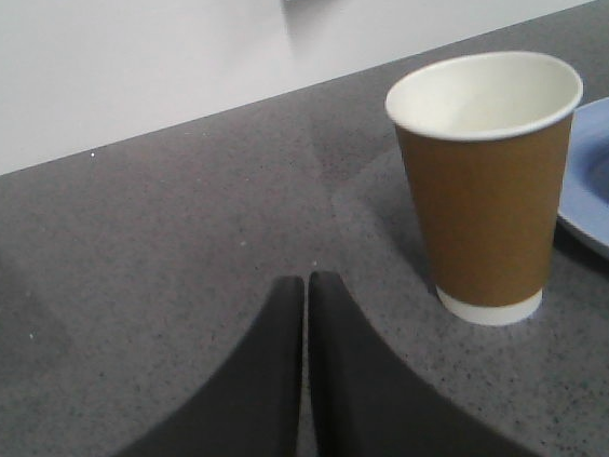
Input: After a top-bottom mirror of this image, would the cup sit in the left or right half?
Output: Right.
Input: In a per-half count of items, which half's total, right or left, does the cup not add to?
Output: Left.
